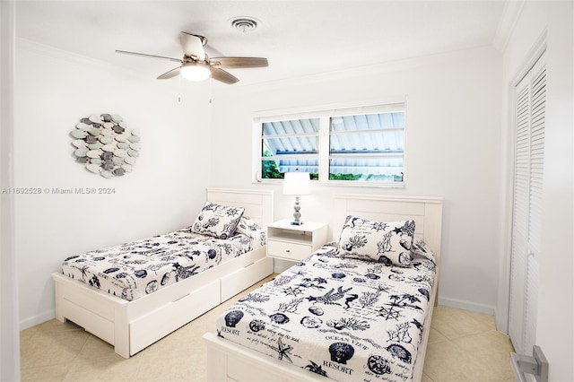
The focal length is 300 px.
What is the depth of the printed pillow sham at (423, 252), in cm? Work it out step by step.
Endpoints: (412, 248), (436, 260)
True span ≈ 24.3 cm
Span in the image = √((436 − 412)² + (260 − 248)²) = 27 px
Depth = focal length × true span ÷ span in the image = 300 × 24.3 ÷ 27 = 270.0 cm
